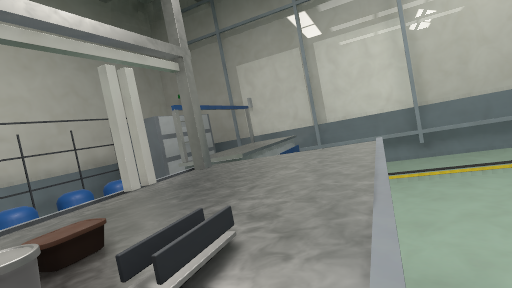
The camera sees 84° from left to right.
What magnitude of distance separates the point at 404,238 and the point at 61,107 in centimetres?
550.3

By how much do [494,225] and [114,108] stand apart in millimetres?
2772

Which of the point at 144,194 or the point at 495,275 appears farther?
the point at 495,275

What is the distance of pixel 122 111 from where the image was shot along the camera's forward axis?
1.243 m

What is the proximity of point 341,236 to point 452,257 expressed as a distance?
199.0 cm

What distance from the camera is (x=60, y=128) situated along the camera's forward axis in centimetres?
490.5

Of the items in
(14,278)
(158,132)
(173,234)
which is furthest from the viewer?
(158,132)

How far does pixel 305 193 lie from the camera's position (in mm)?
708

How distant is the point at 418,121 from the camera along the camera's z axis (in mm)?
5049

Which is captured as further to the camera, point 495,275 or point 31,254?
point 495,275

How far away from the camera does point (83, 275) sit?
45.9 centimetres

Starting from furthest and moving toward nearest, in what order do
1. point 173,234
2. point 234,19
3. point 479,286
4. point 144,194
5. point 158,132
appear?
point 234,19, point 158,132, point 479,286, point 144,194, point 173,234

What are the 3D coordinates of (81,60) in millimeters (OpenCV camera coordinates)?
(-3347, -1601, 5459)

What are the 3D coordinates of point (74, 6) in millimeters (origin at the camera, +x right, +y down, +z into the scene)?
(-3507, -2657, 5500)

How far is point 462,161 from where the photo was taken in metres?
4.413

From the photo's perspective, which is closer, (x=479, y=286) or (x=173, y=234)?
(x=173, y=234)

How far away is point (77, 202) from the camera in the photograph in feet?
12.251

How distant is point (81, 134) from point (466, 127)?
6.852 m

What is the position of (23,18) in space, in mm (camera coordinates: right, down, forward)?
(-793, -428, 970)

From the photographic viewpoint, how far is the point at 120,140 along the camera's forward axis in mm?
1216

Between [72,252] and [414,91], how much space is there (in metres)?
5.593

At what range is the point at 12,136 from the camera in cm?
425.1

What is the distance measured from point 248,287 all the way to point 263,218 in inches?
9.66
